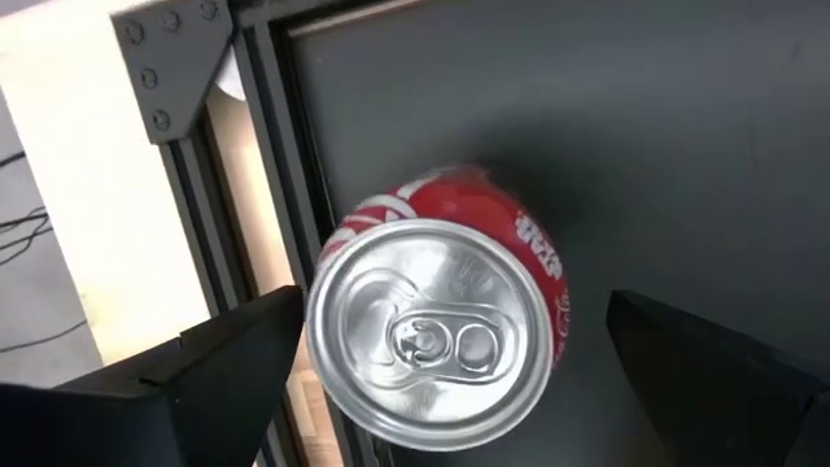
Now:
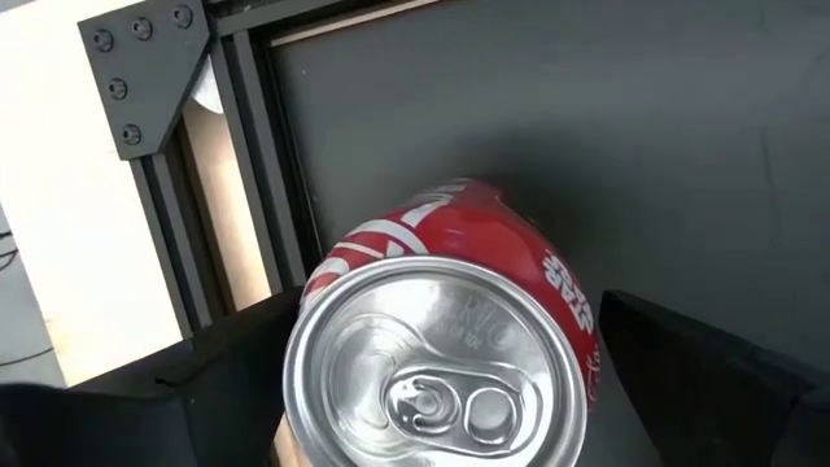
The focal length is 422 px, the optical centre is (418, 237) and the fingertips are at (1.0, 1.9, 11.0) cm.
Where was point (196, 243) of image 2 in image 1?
[220, 220]
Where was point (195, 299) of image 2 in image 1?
[219, 270]
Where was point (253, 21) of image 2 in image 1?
[273, 13]
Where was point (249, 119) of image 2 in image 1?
[269, 105]
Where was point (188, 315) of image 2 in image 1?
[213, 285]
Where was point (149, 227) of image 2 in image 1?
[177, 206]
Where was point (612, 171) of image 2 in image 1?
[608, 158]
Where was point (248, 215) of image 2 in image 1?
[268, 195]
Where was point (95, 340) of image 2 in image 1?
[126, 312]
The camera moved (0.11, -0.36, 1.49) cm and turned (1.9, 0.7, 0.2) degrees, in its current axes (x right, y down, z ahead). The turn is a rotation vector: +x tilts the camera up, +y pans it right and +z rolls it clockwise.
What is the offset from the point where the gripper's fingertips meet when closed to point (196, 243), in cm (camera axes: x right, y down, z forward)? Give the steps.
Match in image 1: (220, 220)
Lens distortion: small
Corrected for the turn = (220, 220) rotated by (-1.9, -0.7, -0.2) degrees = (214, 235)
Parallax in x = 214 - 196 = 18 px
Pixels from centre = 214 - 418 = -204 px
Depth = (focal length * move right - pixels from centre * move ahead) / parallax = (422 * 0.11 - (-204) * 1.49) / 18 = (46.42 - (-303.96)) / 18 = 350.38 / 18 = 19.5 cm
Right of the camera = (x - centre x) * depth / focal length = (196 - 418) * 19.5 / 422 = -10.3 cm
Down from the camera = (y - centre y) * depth / focal length = (243 - 237) * 19.5 / 422 = 0.3 cm
From the fingertips = (right, down, depth) - fingertips = (-10.3, 0.3, 19.5) - (1.0, 1.9, 11.0) = (-11.3, -1.6, 8.5) cm
Between the fingers? no
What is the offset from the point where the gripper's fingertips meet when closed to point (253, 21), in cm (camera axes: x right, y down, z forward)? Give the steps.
Match in image 1: (273, 13)
Lens distortion: small
Corrected for the turn = (273, 13) rotated by (-1.9, -0.7, -0.2) degrees = (269, 30)
Parallax in x = 269 - 253 = 16 px
Pixels from centre = 269 - 418 = -149 px
Depth = (focal length * move right - pixels from centre * move ahead) / parallax = (422 * 0.11 - (-149) * 1.49) / 16 = (46.42 - (-222.01)) / 16 = 268.43 / 16 = 16.8 cm
Right of the camera: about -6.7 cm
Down from the camera: about -8.7 cm
From the fingertips = (right, down, depth) - fingertips = (-6.7, -8.7, 16.8) - (1.0, 1.9, 11.0) = (-7.7, -10.6, 5.8) cm
Between the fingers? no
